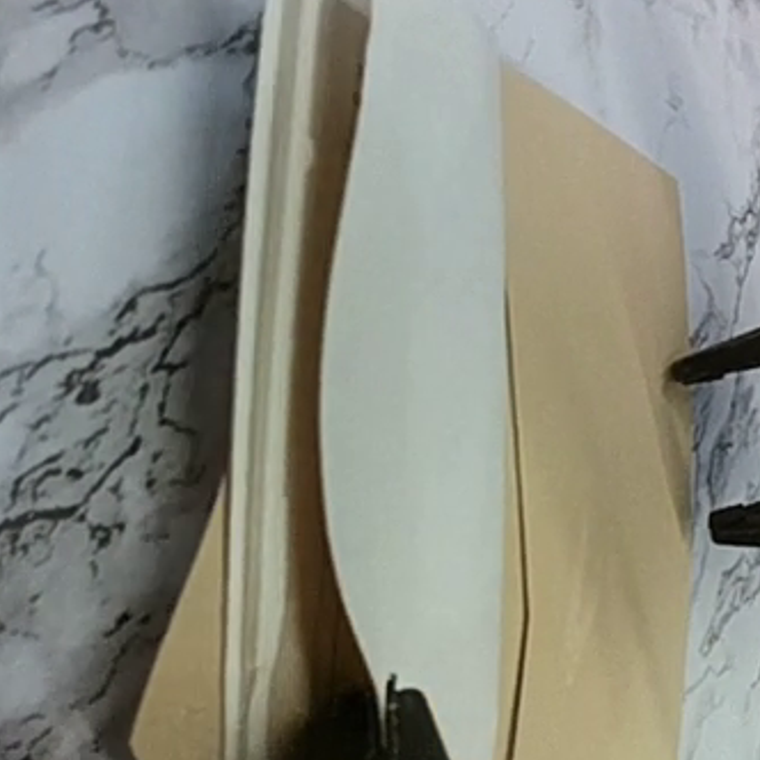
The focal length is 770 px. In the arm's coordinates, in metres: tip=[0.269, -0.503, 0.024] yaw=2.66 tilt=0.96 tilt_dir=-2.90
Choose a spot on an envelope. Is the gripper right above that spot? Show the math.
Envelope: at (584, 566)
Going straight down, the gripper lands at: (318, 699)
Offset right in the image ≈ 0.070 m
Offset up in the image ≈ 0.010 m
Image right, in the arm's axes = (cos(yaw), sin(yaw)) = (cos(2.66), sin(2.66)) = (-0.886, 0.463)
Image up, in the arm's axes = (-sin(yaw), cos(yaw)) = (-0.463, -0.886)
Move = offset right * image right + offset up * image up = 0.070 * (-0.886, 0.463) + 0.010 * (-0.463, -0.886) = (-0.067, 0.024) m
New position = tip + move = (0.269, -0.503) + (-0.067, 0.024) = (0.202, -0.479) m
Length of the move = sqrt((-0.067)^2 + 0.024^2) = 0.071 m
Lined up (within 0.02 m)? 0.071 >= 0.02, so no
